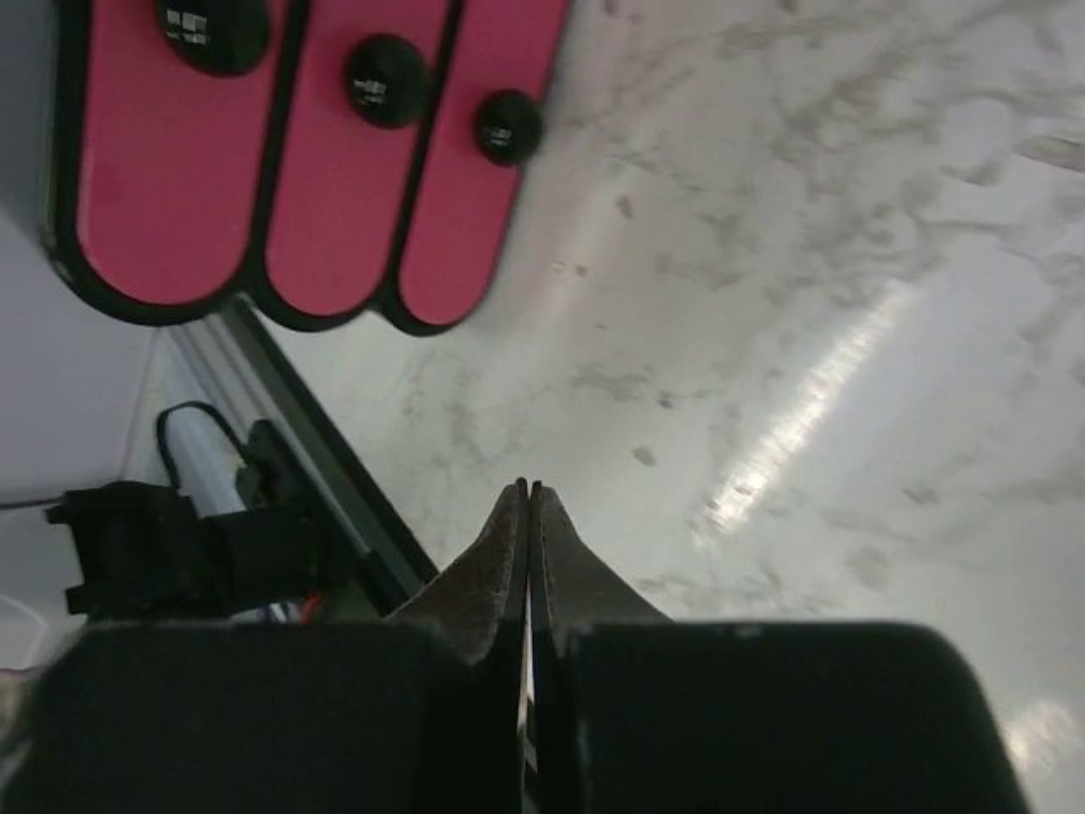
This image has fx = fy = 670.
width across the black knob at 385,66:
3 cm.
sensor-to-black knob at 385,66 distance:
22 cm.
